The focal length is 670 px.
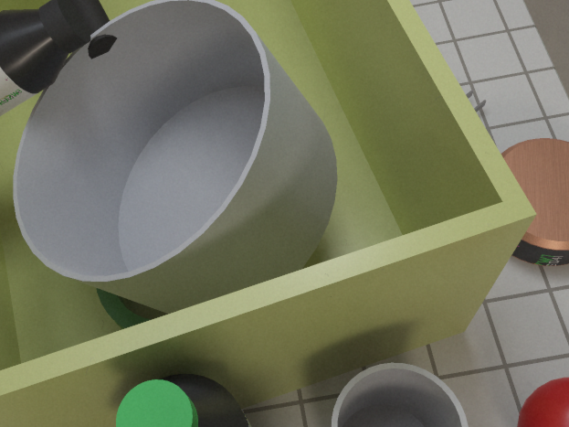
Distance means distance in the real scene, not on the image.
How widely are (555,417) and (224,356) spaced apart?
0.185m

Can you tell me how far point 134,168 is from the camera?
47.5 centimetres

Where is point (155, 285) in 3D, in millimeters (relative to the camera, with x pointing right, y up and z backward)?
(-65, -37, -338)

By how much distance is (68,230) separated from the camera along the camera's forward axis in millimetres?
408

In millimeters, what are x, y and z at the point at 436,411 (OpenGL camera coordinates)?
(84, -110, -375)

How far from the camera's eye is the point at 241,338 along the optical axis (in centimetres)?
31.1

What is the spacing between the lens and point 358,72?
1.494 ft

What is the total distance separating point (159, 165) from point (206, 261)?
6.08 inches

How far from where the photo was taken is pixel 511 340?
1.458ft

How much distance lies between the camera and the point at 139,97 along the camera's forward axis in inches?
17.75

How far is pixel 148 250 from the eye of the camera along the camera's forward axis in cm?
44.2

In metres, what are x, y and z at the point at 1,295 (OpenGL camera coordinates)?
(-0.196, -0.057, -0.455)

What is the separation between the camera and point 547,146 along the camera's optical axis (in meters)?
0.469

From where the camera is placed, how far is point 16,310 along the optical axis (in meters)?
0.468

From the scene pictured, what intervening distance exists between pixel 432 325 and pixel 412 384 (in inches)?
1.99
